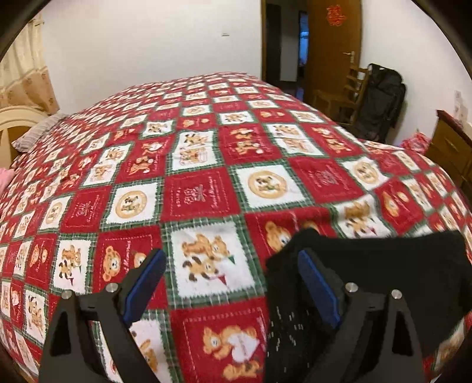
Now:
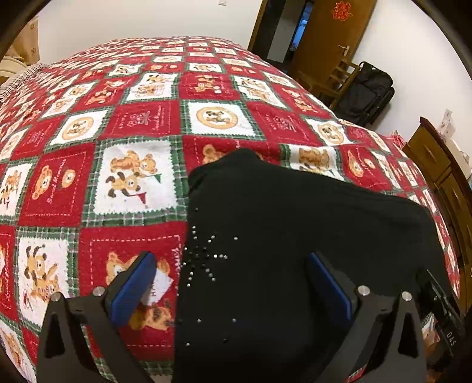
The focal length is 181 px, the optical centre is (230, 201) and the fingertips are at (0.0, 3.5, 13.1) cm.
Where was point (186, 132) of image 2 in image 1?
[245, 208]
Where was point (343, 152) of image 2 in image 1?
[379, 194]
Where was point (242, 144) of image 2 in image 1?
[297, 216]
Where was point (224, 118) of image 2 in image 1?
[273, 184]
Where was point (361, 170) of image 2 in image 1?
[396, 207]
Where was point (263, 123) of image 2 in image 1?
[309, 183]
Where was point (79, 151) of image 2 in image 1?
[143, 233]
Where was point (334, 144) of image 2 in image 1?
[371, 186]
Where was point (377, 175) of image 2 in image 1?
[410, 207]
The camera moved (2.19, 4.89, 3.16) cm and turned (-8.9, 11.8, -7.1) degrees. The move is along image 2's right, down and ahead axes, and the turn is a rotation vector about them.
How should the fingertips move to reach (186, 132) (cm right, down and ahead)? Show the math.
Same point in image 1: (245, 208)
Lens distortion: too large to triangulate
Estimated depth ≈ 18.4 cm
Right of the camera ≈ -4.8 cm
Down from the camera ≈ -7.5 cm
From the fingertips = (right, down, depth) - fingertips = (-4.8, -7.5, 18.4) - (0.0, 3.5, 13.1) = (-4.8, -11.0, 5.3) cm
Would the fingertips close on that exact spot? no
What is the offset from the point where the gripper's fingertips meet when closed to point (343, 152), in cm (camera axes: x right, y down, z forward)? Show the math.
Same point in image 1: (379, 194)
Lens distortion: too large to triangulate
Estimated depth ≈ 20.5 cm
Right of the camera ≈ 15.3 cm
Down from the camera ≈ -6.7 cm
From the fingertips = (right, down, depth) - fingertips = (15.3, -6.7, 20.5) - (0.0, 3.5, 13.1) = (15.3, -10.2, 7.4) cm
Would the fingertips close on that exact spot? no
